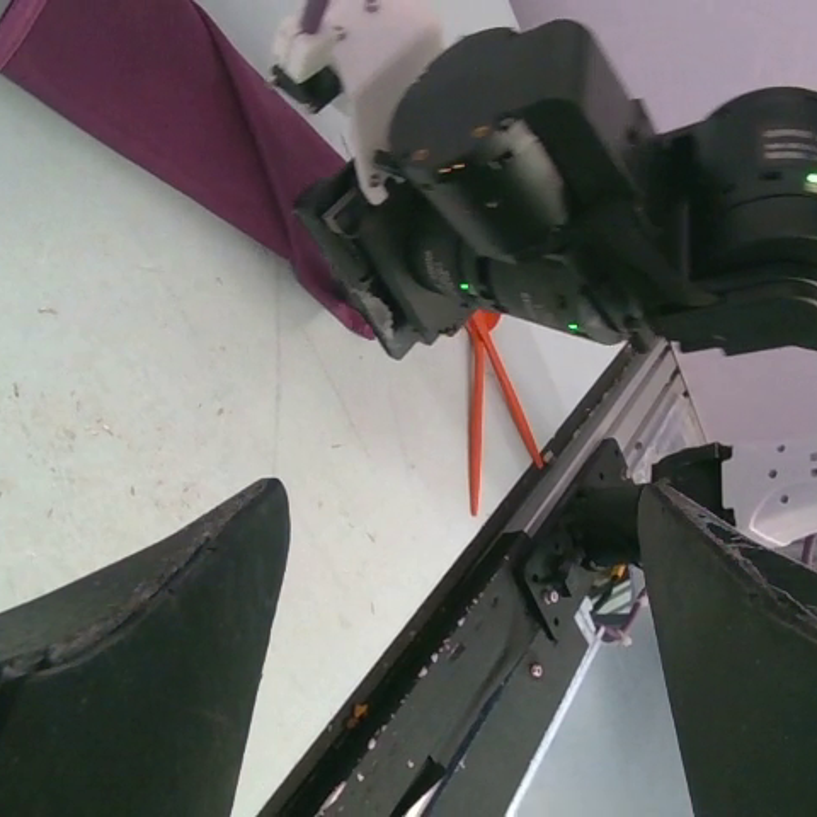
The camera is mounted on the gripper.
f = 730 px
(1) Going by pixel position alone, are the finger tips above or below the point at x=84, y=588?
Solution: Above.
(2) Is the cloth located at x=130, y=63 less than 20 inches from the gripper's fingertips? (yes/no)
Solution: Yes.
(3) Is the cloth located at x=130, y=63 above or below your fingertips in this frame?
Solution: Above.
